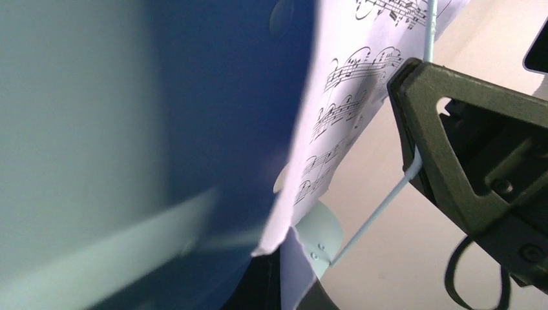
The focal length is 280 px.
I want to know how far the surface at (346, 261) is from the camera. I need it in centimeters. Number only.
69.9
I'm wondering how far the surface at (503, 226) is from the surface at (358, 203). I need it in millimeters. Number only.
550
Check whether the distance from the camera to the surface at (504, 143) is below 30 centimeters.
yes
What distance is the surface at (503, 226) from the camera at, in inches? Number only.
4.8
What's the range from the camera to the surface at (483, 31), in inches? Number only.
18.9
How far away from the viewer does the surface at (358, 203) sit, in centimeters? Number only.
65.6
